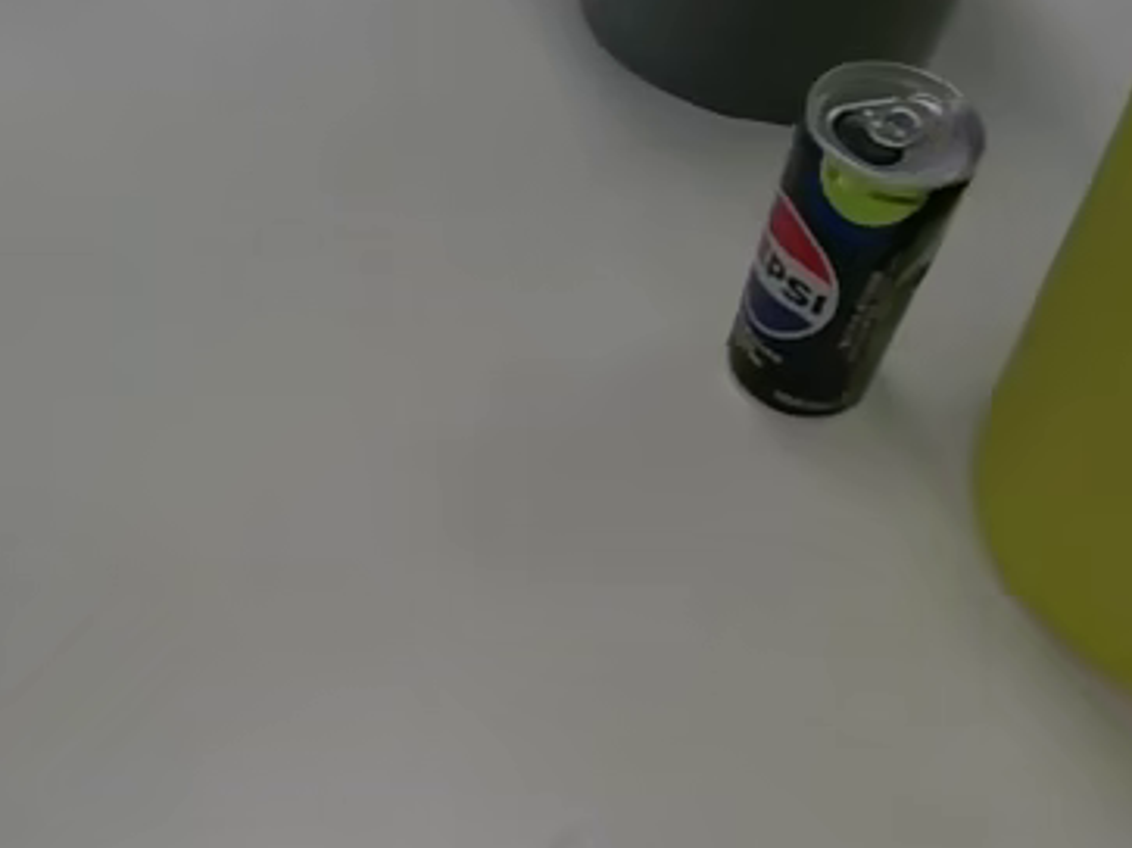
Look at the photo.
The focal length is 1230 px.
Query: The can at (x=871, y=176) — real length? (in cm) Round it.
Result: The actual length of the can at (x=871, y=176) is close to 11cm.
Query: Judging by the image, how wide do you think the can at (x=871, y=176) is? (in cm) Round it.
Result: For the can at (x=871, y=176), the width is 5cm.
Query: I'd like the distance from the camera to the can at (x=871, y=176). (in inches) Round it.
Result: The can at (x=871, y=176) is at a depth of 13in.
